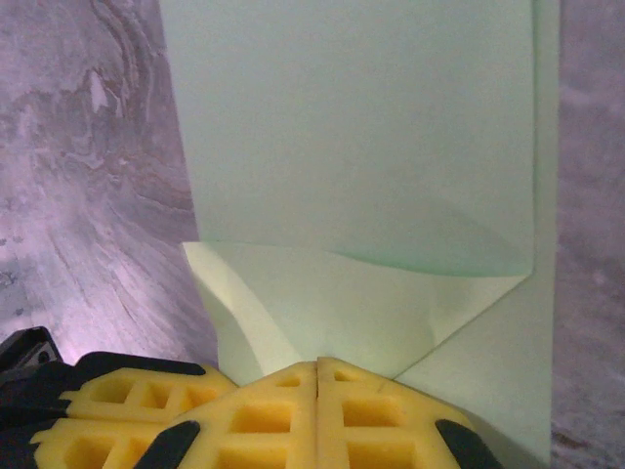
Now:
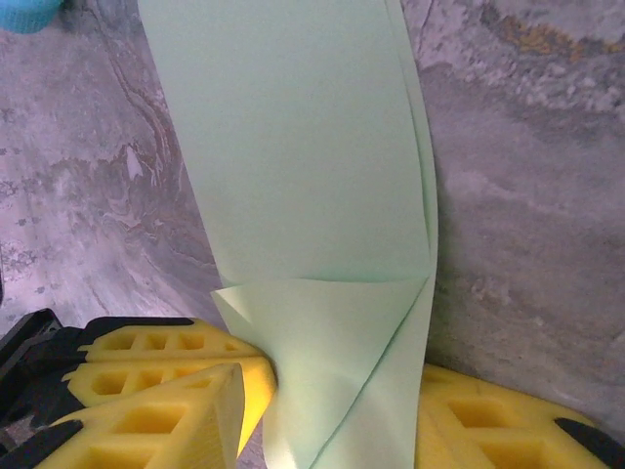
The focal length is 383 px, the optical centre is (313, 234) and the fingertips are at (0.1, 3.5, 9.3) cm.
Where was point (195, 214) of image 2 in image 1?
[165, 148]
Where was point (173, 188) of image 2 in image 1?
[139, 118]
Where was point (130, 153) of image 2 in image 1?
[94, 80]
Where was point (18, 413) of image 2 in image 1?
out of view
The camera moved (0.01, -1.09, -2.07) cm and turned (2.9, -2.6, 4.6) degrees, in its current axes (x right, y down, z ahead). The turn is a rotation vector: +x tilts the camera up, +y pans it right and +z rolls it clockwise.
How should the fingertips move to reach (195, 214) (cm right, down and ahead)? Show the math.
In image 1: (165, 148)
Lens distortion: small
Without the rotation = (165, 148) rotated by (-2.9, 2.6, -4.6) degrees = (180, 180)
Shift in y = 180 - 214 = -34 px
Pixels from centre = 180 - 234 = -54 px
Depth = (focal length * move down - pixels from centre * move ahead) / shift = (383 * (-1.09) - (-54) * (-2.07)) / (-34) = (-417.47 - 111.78) / (-34) = -529.25 / (-34) = 15.6 cm
Right of the camera = (x - centre x) * depth / focal length = (195 - 313) * 15.6 / 383 = -4.8 cm
Down from the camera = (y - centre y) * depth / focal length = (214 - 234) * 15.6 / 383 = -0.8 cm
Offset = (right, down, depth) - fingertips = (-4.8, -0.8, 15.6) - (0.1, 3.5, 9.3) = (-4.9, -4.3, 6.3) cm
Would closing now pinch that exact spot? no
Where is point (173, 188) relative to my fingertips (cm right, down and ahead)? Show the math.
In image 1: (139, 118)
Lens distortion: small
Without the rotation = (139, 118) rotated by (-2.9, 2.6, -4.6) degrees = (154, 154)
Shift in y = 154 - 188 = -34 px
Pixels from centre = 154 - 234 = -80 px
Depth = (focal length * move down - pixels from centre * move ahead) / shift = (383 * (-1.09) - (-80) * (-2.07)) / (-34) = (-417.47 - 165.6) / (-34) = -583.07 / (-34) = 17.1 cm
Right of the camera = (x - centre x) * depth / focal length = (173 - 313) * 17.1 / 383 = -6.3 cm
Down from the camera = (y - centre y) * depth / focal length = (188 - 234) * 17.1 / 383 = -2.1 cm
Offset = (right, down, depth) - fingertips = (-6.3, -2.1, 17.1) - (0.1, 3.5, 9.3) = (-6.4, -5.6, 7.8) cm
Would closing now pinch that exact spot? no
